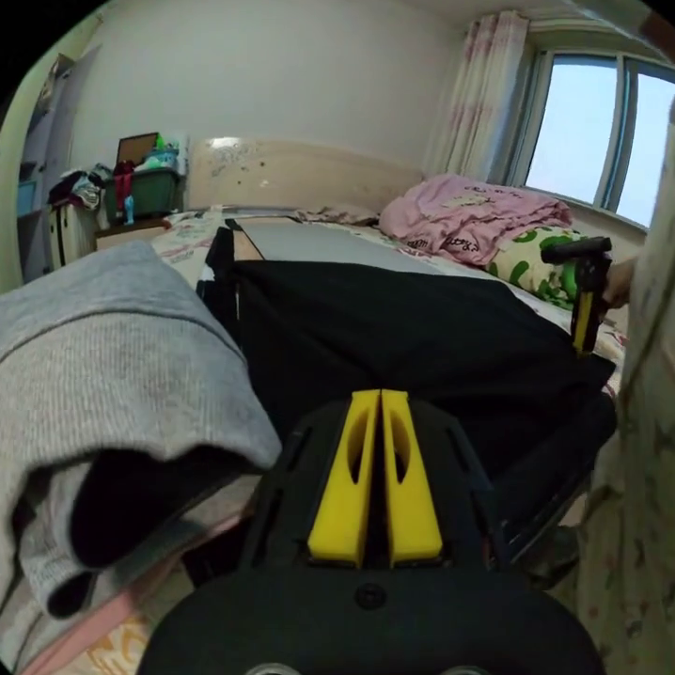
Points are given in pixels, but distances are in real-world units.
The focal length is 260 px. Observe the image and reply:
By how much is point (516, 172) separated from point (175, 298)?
3.676 metres

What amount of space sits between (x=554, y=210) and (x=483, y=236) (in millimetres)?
730

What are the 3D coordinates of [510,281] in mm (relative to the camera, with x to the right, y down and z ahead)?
(984, -368, 1323)

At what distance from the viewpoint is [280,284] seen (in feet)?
1.449

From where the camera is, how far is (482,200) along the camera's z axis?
64.82 inches

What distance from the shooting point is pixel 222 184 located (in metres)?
2.684

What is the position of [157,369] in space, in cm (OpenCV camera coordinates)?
(-10.2, 1.3, 13.1)

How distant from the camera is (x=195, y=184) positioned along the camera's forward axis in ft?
8.445

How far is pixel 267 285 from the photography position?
452mm

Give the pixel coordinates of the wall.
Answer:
[272, 80]

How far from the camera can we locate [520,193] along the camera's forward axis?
5.110ft

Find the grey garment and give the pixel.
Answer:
[84, 370]

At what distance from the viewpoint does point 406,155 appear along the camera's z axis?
315.4 cm

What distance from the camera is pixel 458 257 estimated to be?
4.978ft

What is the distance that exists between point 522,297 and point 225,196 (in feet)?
10.146

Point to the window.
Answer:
[601, 149]

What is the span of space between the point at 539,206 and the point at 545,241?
20.05 inches
